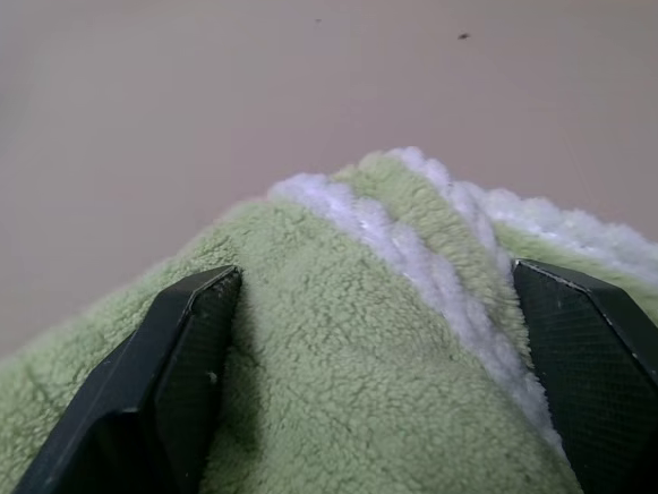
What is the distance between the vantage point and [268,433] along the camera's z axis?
0.254ft

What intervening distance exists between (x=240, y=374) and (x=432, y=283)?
0.041m

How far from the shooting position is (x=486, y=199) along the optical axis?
0.351 ft

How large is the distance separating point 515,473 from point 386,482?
21 mm

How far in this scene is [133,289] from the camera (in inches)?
3.93

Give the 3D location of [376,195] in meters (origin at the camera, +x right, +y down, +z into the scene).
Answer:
(0.011, -0.012, 0.107)

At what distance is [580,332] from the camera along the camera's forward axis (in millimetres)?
73

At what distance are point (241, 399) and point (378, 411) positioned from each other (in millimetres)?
26

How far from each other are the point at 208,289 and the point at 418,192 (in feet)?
0.173

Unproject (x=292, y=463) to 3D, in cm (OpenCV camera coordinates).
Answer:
(-0.6, 3.6, 7.3)

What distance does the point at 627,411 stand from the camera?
0.062 metres

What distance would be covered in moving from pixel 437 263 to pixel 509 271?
1.7 centimetres

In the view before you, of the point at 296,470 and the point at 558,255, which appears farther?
the point at 558,255

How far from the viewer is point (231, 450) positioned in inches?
3.06

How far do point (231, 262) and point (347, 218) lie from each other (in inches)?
1.10

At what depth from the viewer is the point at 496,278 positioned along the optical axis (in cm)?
9.3

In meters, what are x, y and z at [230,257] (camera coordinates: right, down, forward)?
(-0.022, 0.002, 0.103)

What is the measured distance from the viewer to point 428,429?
0.071 metres

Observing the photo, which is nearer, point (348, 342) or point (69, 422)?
point (69, 422)

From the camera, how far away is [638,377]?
0.199ft
